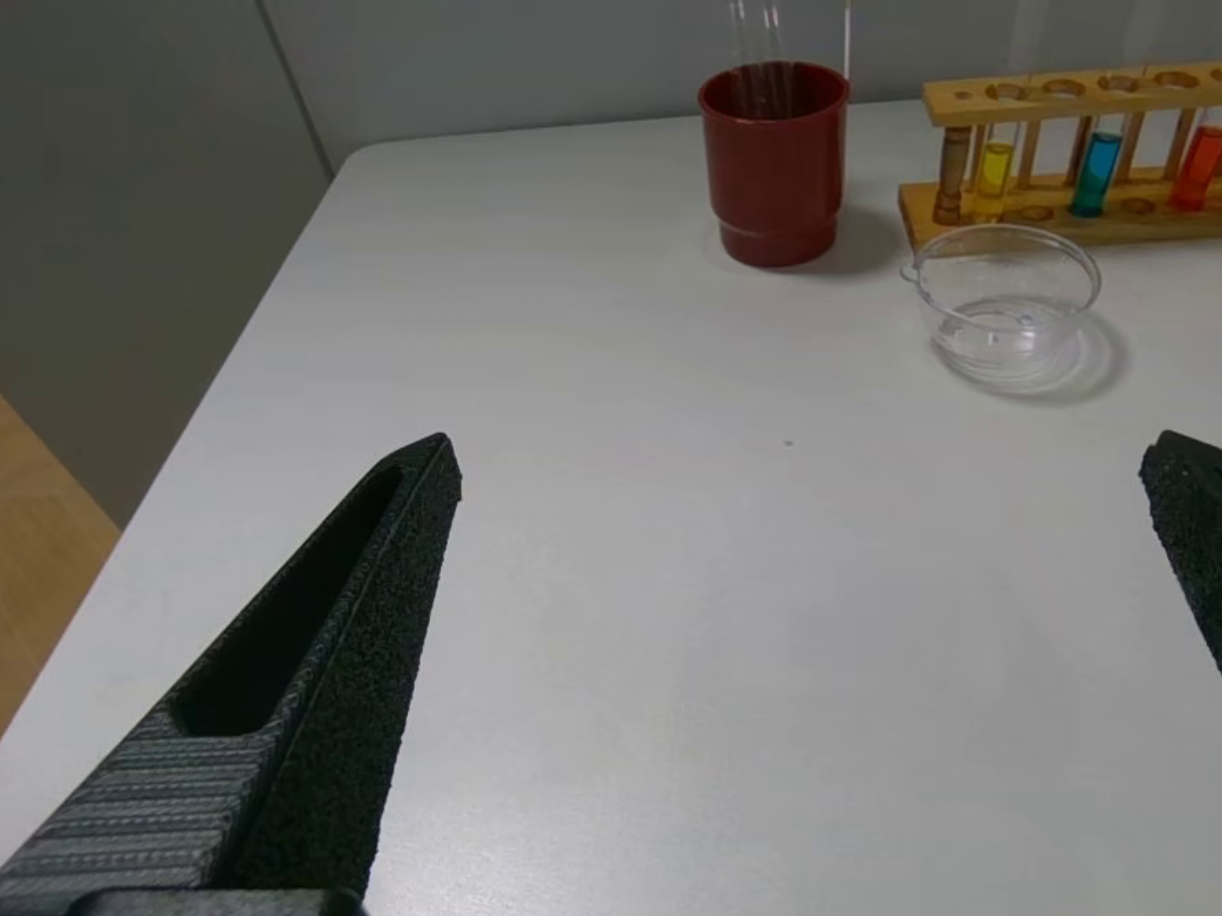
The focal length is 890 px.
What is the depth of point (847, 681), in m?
0.32
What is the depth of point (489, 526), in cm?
38.8
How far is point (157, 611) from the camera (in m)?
0.37
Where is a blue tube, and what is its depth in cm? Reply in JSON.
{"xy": [1103, 146], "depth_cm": 47.6}
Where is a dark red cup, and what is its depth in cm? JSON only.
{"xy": [773, 155], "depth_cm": 45.9}
